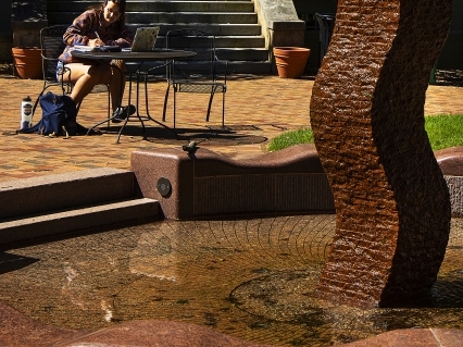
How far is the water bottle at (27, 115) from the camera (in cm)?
1061.7
